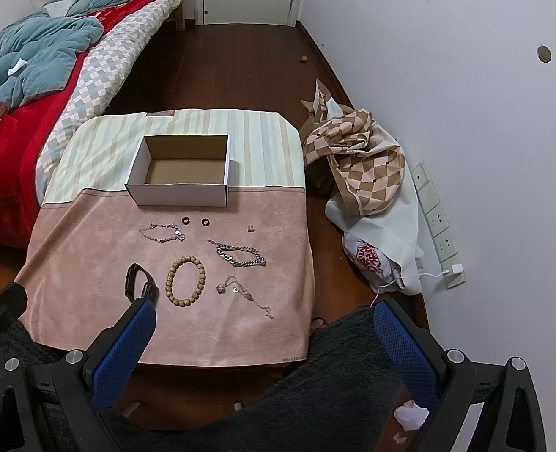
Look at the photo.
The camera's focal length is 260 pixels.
camera depth of the spot at pixel [224, 103] (centimeters): 126.4
the spot at pixel [319, 413] depth (centimeters): 26.9
the spot at pixel [303, 39] to the spot at pixel [469, 142] depth separation (centimeters): 122.8
farther from camera (the spot at pixel [448, 235] vs the spot at pixel [291, 127]): spot at pixel [448, 235]
